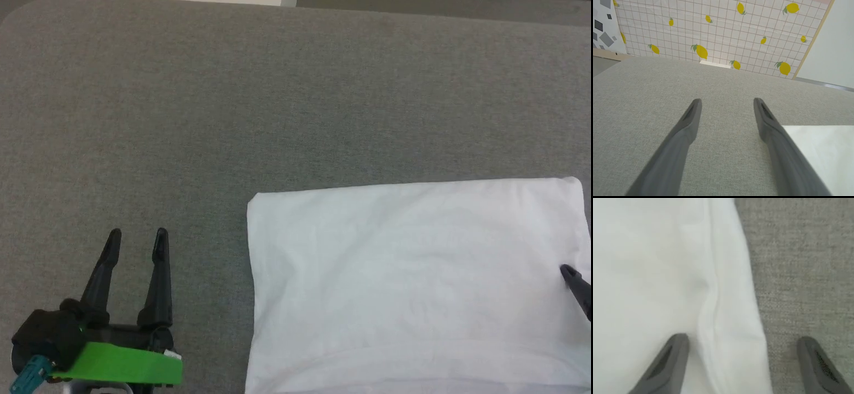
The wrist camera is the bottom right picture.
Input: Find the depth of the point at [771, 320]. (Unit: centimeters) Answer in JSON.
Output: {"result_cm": 10.1}
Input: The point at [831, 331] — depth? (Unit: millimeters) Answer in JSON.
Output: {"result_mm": 96}
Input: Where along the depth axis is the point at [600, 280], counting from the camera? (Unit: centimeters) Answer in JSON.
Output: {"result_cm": 13.2}
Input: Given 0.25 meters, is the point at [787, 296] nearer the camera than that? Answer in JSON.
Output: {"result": true}
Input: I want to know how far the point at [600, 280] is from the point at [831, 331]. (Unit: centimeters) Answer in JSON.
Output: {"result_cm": 10.4}
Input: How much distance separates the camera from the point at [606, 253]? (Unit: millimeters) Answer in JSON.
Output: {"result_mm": 132}
